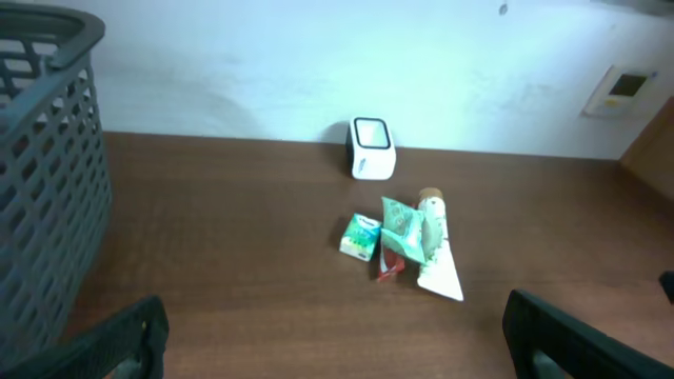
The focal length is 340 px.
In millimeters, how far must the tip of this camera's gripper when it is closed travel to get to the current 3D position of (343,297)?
415

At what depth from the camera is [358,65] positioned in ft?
2.31

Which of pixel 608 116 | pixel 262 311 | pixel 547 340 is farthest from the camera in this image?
pixel 608 116

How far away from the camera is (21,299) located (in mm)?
282

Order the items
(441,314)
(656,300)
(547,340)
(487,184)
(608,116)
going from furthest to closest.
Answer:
(608,116) > (487,184) > (656,300) > (441,314) > (547,340)

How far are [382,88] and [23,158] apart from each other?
623 millimetres

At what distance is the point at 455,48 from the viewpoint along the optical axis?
2.347ft

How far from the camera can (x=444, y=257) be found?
0.53 m

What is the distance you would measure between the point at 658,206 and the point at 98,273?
1.20 m

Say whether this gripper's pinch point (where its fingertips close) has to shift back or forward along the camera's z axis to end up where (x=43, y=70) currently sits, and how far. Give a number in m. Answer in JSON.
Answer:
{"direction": "forward", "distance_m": 0.194}

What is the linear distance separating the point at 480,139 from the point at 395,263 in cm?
52.6

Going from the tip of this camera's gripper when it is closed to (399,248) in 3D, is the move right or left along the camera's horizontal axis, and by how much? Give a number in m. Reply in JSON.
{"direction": "right", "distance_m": 0.095}

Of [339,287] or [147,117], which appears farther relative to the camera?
[147,117]

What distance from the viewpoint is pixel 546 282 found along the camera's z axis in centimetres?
58.1

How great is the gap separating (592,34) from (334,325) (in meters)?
0.82

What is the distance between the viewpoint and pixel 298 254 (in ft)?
1.77

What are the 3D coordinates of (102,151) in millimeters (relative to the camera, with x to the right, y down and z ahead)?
(-311, -52, 449)

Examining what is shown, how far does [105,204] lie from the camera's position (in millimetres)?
480

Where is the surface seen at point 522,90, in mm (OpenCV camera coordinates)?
(442, -239, 808)

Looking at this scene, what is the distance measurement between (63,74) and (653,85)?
118.8 cm

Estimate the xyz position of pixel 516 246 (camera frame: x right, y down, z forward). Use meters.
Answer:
(0.338, 0.107, 0.640)

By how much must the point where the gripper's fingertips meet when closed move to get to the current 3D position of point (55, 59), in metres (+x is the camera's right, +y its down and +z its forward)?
(-0.248, -0.149, 0.203)

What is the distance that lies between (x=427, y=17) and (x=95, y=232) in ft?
2.19

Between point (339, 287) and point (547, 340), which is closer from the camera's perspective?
point (547, 340)

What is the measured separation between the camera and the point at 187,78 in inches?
26.25

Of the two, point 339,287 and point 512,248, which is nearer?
point 339,287

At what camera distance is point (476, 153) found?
0.90 meters
